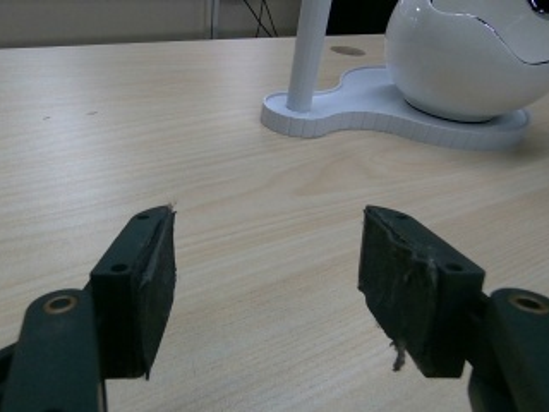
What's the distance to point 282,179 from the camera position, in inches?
9.4 in
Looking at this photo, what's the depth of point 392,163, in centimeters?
27.4 cm
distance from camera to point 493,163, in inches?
11.6 in
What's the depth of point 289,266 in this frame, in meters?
0.177 m
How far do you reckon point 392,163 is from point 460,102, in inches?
3.0 in
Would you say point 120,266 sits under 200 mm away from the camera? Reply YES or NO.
YES
